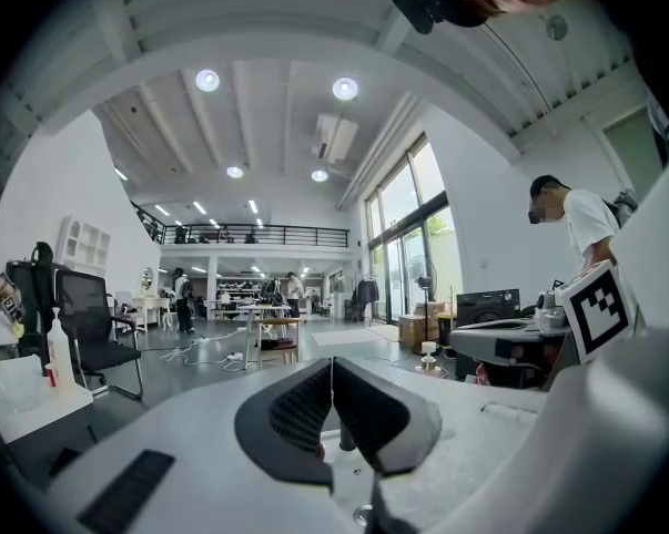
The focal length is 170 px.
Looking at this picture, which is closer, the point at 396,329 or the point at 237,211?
the point at 396,329

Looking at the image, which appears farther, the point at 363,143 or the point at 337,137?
the point at 363,143

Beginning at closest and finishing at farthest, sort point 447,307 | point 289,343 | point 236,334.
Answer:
point 289,343, point 447,307, point 236,334

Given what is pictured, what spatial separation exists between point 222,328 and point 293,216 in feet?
15.574

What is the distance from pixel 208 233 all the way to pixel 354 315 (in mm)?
6456

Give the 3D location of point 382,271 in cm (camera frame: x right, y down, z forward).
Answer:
(147.7, 15.1, 508.3)

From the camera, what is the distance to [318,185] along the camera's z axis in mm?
6722

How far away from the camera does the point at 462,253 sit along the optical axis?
2.227 meters

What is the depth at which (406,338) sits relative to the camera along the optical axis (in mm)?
2642

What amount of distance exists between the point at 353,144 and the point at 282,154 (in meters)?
2.677

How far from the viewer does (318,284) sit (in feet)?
25.466

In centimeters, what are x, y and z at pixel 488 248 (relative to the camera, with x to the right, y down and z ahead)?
(209.4, -26.5, 181.3)

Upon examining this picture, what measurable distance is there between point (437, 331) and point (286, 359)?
7.844ft

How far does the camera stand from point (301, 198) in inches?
262.84

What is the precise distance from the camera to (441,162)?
2.470 meters

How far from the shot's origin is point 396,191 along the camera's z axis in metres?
4.379

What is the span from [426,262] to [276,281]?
295.8cm

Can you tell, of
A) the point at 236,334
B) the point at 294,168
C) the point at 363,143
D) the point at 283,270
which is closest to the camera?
the point at 236,334

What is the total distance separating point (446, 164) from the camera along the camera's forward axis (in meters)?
2.369

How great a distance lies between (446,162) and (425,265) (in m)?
2.047

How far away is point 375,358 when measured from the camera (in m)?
2.116

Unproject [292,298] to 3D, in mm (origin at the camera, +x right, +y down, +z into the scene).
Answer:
(-1218, 913, 4702)

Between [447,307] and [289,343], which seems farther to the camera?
[447,307]
